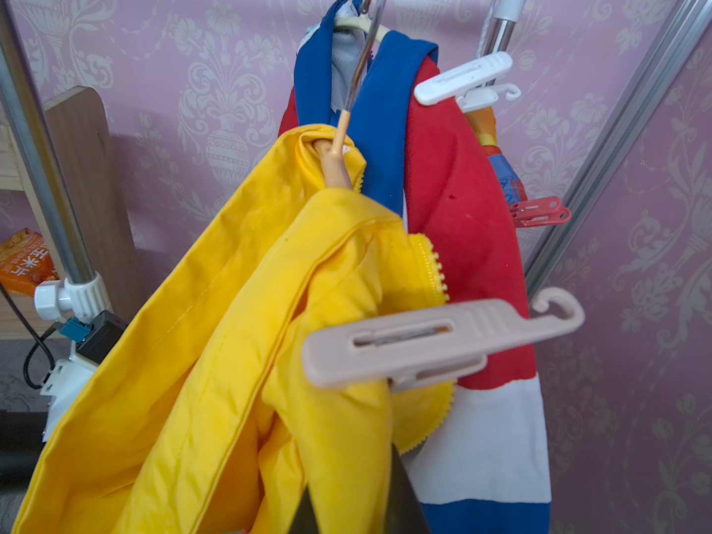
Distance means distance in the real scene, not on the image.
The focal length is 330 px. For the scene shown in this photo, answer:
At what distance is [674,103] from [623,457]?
1.409 feet

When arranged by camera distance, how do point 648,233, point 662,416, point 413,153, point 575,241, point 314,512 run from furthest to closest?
point 575,241
point 648,233
point 662,416
point 413,153
point 314,512

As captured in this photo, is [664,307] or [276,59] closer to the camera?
[664,307]

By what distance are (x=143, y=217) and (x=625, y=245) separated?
2.796ft

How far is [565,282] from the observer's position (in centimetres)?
58.0

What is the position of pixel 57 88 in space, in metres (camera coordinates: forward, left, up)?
(0.569, 0.513, 0.285)

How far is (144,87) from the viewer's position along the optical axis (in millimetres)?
553

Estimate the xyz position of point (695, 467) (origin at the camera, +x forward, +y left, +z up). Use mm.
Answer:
(335, -341, -189)

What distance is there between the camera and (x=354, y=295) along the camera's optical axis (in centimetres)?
9.2

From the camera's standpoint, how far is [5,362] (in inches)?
24.77

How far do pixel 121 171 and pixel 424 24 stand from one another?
589mm

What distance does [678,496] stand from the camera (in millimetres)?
344

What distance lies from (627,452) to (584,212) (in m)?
0.33

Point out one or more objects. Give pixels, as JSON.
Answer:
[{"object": "yellow dinosaur-print jacket", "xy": [212, 366]}, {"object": "beige-pink plastic clothespin", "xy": [438, 341]}]

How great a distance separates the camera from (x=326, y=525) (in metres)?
0.06

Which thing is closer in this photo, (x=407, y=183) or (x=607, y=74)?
(x=407, y=183)

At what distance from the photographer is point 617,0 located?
43.7 centimetres

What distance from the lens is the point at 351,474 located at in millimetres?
68
